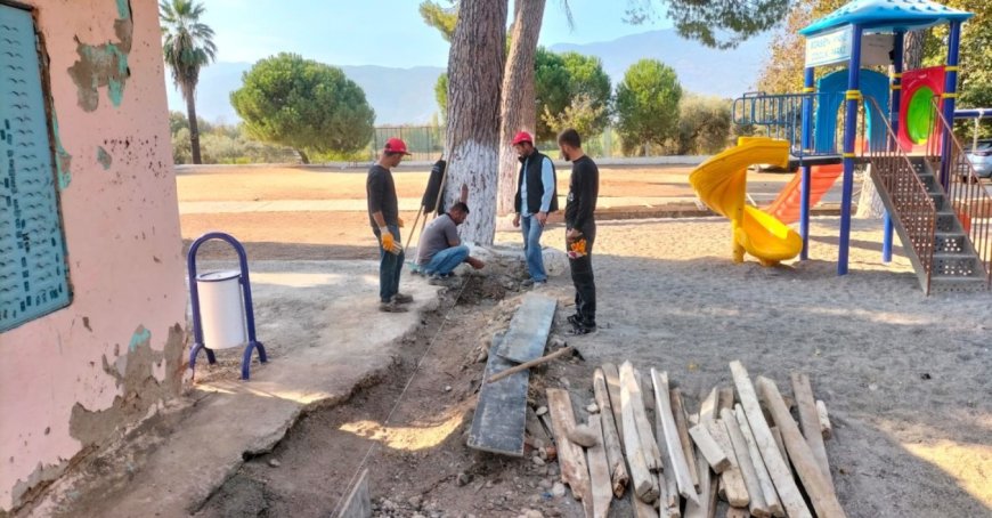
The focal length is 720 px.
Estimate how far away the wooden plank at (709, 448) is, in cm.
414.3
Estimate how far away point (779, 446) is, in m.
4.36
